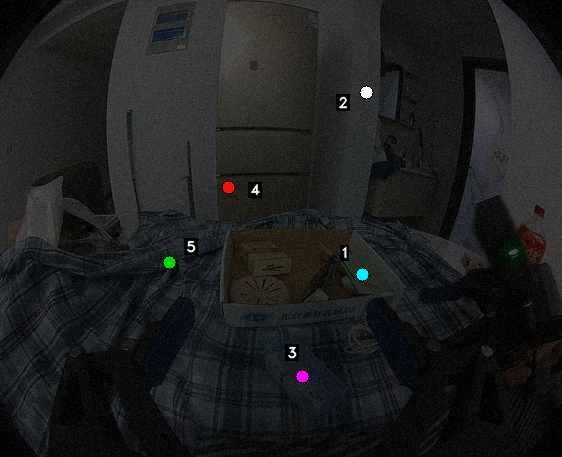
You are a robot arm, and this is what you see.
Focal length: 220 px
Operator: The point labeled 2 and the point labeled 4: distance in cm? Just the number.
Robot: 108.8
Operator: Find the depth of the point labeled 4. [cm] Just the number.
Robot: 113.3
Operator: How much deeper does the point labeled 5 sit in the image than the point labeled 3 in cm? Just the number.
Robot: 14.3
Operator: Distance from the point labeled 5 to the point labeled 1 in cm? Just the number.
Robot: 29.1
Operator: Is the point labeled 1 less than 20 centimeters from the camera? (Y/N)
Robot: N
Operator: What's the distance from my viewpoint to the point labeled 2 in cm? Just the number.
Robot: 110.4
